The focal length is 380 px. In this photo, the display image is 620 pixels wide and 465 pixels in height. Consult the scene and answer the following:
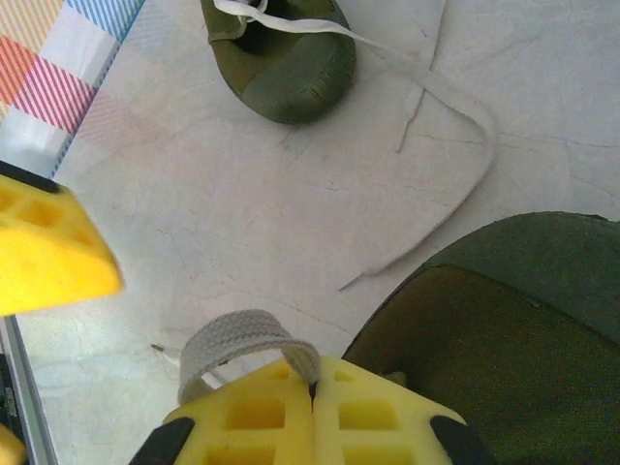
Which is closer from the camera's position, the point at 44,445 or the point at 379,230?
the point at 379,230

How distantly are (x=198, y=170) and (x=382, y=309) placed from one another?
24.2 cm

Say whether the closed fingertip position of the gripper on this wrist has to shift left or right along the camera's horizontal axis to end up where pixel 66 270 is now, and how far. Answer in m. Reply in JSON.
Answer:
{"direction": "left", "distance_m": 0.079}

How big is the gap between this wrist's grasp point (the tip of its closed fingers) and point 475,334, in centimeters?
7.8

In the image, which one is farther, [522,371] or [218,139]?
[218,139]

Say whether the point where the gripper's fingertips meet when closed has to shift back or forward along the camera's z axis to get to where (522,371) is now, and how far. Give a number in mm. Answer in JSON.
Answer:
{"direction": "forward", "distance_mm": 32}

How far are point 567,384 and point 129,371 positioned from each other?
318 millimetres

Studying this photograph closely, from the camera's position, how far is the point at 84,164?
1.724 ft

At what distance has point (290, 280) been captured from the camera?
0.25m

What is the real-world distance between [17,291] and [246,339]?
106 mm

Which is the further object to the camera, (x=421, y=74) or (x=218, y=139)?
(x=218, y=139)

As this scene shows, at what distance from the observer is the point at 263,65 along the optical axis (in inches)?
10.57

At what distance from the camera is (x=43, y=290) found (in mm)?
128

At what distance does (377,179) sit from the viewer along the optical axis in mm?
231

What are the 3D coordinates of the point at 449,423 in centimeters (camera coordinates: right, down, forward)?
(2.4, 3.1, 6.2)

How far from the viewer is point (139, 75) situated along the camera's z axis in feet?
1.65

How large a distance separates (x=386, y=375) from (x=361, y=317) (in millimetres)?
55

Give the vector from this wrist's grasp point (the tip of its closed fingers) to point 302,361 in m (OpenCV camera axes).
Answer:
(-0.002, -0.010, -0.017)

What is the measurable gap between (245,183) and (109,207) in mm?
223

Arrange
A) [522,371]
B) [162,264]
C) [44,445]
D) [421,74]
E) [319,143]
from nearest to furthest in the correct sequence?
[522,371], [421,74], [319,143], [162,264], [44,445]

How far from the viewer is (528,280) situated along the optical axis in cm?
13.5

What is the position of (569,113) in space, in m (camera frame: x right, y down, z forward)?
(0.125, -0.057, 0.178)

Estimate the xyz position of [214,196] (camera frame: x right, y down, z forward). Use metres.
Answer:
(-0.077, -0.032, 0.325)

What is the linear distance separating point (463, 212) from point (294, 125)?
0.15m

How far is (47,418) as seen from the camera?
380 mm

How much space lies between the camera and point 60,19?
0.57m

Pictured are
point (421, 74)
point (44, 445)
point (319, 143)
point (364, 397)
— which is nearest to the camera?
point (364, 397)
